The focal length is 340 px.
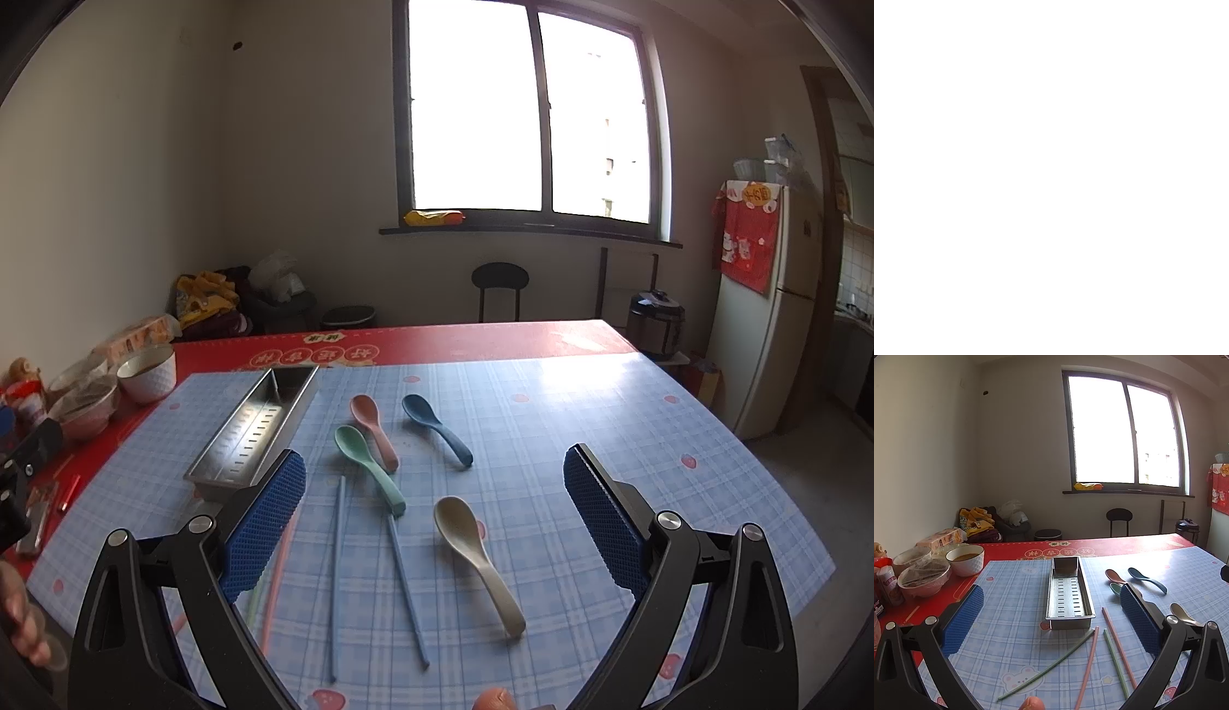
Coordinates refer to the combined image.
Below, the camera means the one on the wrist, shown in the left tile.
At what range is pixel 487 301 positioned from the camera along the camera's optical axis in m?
1.465

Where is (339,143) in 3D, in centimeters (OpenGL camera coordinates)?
(-39.6, 95.5, -120.6)

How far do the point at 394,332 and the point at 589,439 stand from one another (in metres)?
0.506

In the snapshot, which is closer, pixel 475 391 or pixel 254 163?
pixel 475 391

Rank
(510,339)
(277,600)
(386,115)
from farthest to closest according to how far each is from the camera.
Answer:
(386,115) > (510,339) > (277,600)

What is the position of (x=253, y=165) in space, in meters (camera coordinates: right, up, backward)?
(-0.817, 0.911, -1.202)

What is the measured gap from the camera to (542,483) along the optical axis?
0.338 meters

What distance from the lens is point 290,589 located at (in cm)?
22.6

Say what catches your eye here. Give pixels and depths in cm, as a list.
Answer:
- beige spoon (476, 552): 25.4 cm

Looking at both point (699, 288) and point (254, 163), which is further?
point (699, 288)

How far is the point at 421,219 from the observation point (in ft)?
4.403

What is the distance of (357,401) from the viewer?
0.475 m

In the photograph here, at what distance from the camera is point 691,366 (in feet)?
4.393

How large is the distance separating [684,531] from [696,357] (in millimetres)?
1982

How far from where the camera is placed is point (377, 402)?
1.662 feet

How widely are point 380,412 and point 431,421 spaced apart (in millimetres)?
82

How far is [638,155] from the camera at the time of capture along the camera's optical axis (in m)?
1.329

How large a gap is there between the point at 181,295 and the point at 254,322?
0.321 meters
